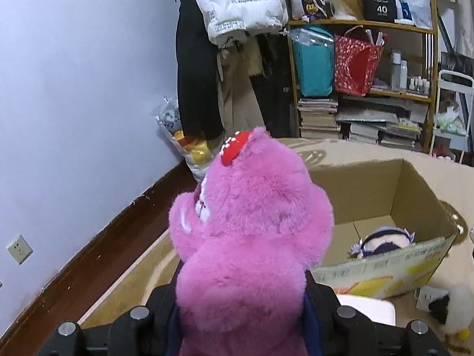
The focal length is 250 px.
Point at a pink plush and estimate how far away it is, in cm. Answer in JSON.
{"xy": [256, 224], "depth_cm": 9.1}
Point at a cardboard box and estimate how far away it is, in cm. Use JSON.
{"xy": [372, 194], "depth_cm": 33.8}
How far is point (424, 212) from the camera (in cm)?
26.2
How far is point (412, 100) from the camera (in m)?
0.942
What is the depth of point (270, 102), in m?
1.196
